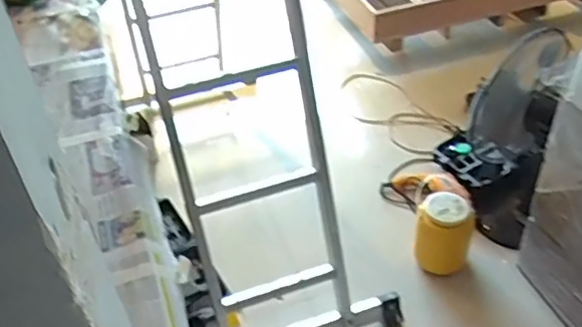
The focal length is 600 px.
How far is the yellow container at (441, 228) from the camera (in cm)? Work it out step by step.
Edges: (444, 191), (444, 275)
Real span ≈ 24.2 cm
Span in pixels = 275 − 191 = 84 px
Depth = focal length × real span / span in pixels = 600 × 24.2 / 84 = 172.9 cm
